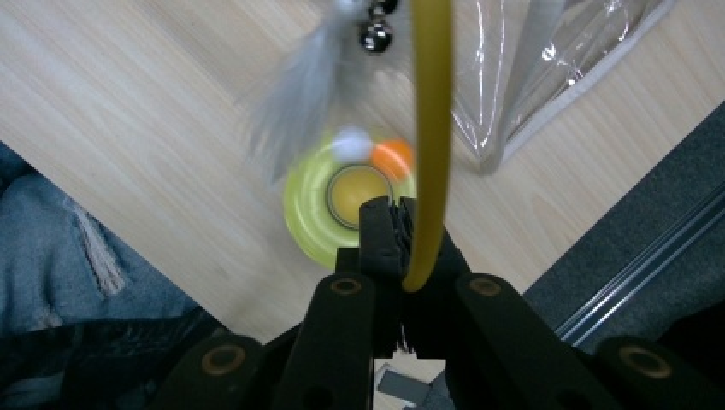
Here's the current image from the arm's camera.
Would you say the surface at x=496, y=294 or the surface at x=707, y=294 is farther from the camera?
surface at x=707, y=294
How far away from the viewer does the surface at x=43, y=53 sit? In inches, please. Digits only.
10.2
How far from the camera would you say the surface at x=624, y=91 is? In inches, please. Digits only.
11.9
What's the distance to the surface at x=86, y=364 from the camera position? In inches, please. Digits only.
12.8
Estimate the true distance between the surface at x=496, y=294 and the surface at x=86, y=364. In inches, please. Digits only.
15.3
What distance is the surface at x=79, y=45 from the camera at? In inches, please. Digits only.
10.3
